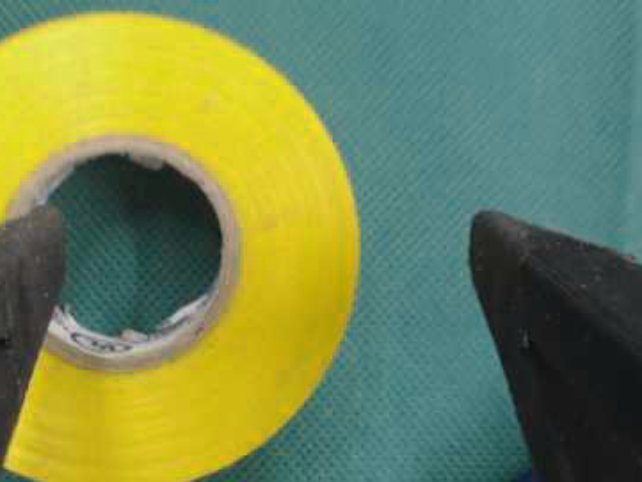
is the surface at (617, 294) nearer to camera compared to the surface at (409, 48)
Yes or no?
yes
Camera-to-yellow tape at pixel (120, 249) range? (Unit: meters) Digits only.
0.202
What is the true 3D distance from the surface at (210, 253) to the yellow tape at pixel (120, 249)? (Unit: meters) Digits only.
0.016
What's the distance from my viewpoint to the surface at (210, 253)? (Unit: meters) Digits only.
0.203
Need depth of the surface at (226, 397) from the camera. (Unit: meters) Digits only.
0.177
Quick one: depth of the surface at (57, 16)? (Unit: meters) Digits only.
0.201
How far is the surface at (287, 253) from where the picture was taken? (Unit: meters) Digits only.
0.179
